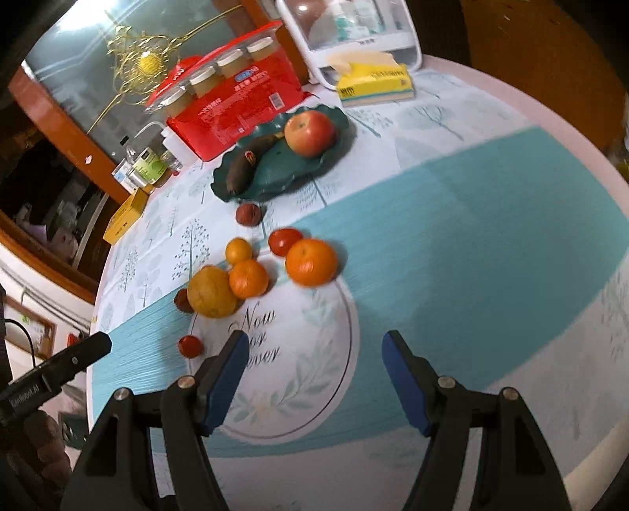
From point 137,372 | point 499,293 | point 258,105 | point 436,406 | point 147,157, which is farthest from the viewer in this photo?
point 147,157

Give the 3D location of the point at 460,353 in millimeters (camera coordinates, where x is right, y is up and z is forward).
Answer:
(110, -63, 150)

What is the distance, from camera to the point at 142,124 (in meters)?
0.486

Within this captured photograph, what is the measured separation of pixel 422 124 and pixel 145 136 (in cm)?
66.9

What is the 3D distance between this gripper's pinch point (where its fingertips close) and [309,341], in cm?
7.8

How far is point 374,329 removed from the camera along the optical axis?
0.187m

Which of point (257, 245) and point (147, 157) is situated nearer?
point (257, 245)

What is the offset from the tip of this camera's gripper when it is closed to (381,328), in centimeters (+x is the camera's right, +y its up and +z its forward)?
(5.2, -1.1, 5.6)

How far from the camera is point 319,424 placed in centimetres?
16.5

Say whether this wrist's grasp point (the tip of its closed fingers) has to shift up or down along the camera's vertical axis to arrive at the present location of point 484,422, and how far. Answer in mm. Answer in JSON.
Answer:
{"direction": "down", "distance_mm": 17}

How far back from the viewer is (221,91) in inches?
13.90

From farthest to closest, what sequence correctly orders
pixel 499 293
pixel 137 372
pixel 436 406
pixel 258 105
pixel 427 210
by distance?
pixel 258 105 > pixel 137 372 > pixel 427 210 > pixel 499 293 > pixel 436 406

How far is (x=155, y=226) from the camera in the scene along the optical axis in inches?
17.69

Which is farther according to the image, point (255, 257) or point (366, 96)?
point (366, 96)

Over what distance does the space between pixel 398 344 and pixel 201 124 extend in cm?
52.4

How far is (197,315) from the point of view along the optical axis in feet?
0.882

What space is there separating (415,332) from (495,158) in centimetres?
23.5

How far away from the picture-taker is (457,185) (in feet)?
0.704

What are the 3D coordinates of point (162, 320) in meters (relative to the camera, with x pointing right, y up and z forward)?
(-0.222, -0.073, 0.293)

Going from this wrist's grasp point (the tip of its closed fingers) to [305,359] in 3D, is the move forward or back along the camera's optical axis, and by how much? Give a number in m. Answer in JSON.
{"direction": "forward", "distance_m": 0.067}

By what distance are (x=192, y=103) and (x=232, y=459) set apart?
1.894ft

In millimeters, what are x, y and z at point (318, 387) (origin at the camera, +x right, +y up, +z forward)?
(3, -96, 180)

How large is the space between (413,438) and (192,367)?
238mm

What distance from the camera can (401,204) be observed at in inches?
9.10

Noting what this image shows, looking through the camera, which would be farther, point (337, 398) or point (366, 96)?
point (366, 96)

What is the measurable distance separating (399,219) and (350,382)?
0.518ft

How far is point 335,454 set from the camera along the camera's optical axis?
0.486ft
